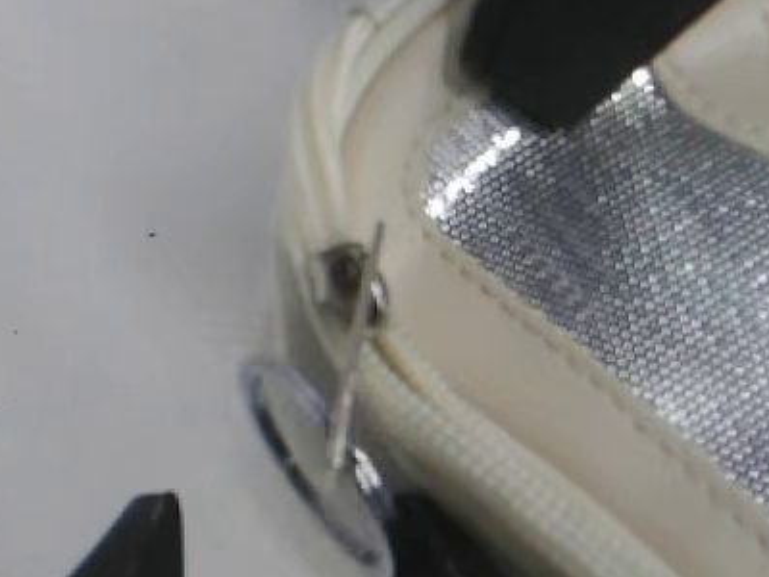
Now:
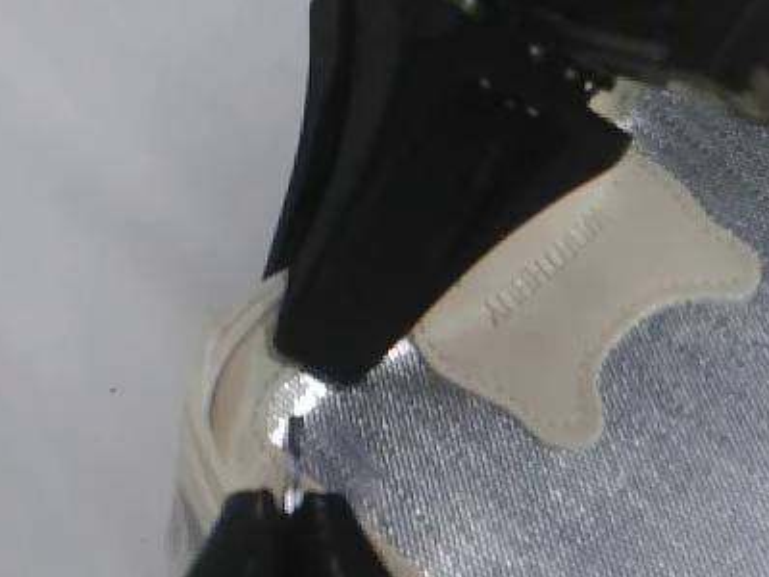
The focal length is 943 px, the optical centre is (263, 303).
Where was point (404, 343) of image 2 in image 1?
[643, 70]
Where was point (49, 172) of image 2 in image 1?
out of view
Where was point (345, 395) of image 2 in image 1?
[543, 144]
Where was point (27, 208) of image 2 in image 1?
out of view
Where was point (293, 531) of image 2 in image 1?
on the gripper
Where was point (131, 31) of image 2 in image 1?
out of view
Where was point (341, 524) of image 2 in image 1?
on the gripper
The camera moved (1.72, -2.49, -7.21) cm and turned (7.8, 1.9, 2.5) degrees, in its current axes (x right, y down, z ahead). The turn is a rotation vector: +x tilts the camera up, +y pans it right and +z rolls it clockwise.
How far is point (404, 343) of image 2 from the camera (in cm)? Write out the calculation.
In image 1: (643, 70)
Lens distortion: small
Corrected for the turn = (643, 70) rotated by (-7.8, -1.9, -2.5) degrees = (591, 190)
Parallax in x = 591 - 404 = 187 px
Pixels from centre = 591 - 263 = 328 px
Depth = (focal length * move right - pixels from centre * move ahead) / parallax = (943 * 1.72 - 328 * (-7.21)) / 187 = (1621.96 - (-2364.88)) / 187 = 3986.84 / 187 = 21.3 cm
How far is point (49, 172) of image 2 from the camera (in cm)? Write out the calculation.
In image 1: out of view, so can't triangulate
Depth ~ 38.3 cm
